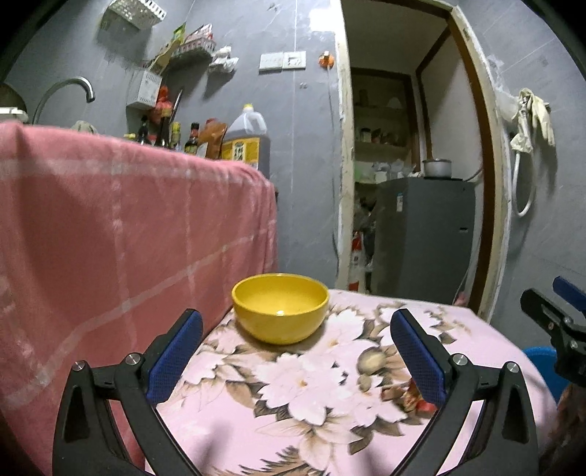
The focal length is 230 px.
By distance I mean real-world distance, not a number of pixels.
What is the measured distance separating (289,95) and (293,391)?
807mm

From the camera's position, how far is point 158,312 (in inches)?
7.13

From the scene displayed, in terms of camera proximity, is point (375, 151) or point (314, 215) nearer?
point (314, 215)

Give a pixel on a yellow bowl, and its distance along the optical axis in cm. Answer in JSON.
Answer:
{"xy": [280, 308], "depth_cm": 36.5}

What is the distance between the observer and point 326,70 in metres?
0.615

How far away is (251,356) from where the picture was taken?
0.817 feet

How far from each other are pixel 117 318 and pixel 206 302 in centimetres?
15.6

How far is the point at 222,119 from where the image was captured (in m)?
0.689

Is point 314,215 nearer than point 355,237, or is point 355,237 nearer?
point 314,215

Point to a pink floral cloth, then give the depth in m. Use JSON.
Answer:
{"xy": [256, 432], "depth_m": 0.138}

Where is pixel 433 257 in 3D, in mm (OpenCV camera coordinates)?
(748, 55, 1040)

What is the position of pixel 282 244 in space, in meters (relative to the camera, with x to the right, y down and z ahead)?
(-0.038, -0.010, 0.745)

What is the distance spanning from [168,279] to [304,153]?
614 mm

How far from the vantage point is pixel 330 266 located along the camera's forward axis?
2.454ft

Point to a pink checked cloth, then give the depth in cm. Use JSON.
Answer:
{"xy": [110, 237], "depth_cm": 11.8}

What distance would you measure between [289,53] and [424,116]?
1551 mm

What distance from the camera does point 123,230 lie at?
131 mm

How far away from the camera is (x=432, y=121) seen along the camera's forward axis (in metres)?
1.406

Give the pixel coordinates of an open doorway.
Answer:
(410,175)

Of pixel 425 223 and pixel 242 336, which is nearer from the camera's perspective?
pixel 242 336

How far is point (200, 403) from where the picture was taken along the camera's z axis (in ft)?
0.521
